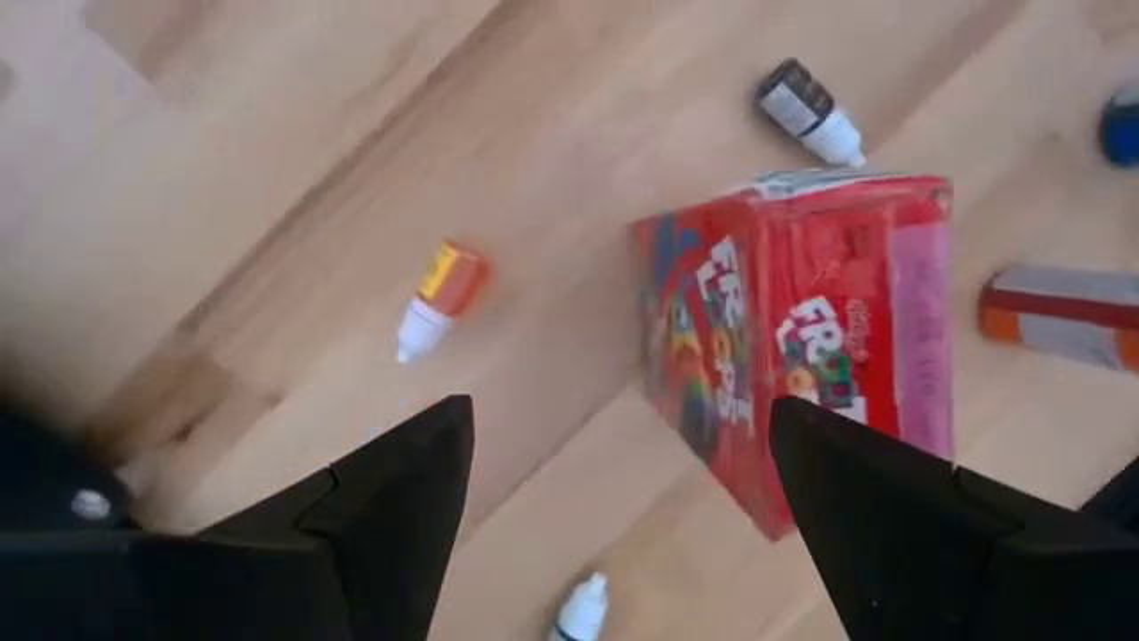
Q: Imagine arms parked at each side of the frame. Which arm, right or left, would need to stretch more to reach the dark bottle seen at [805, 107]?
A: Left.
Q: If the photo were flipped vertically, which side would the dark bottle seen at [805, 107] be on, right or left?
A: Right.
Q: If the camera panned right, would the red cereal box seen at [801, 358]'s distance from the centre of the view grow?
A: No.
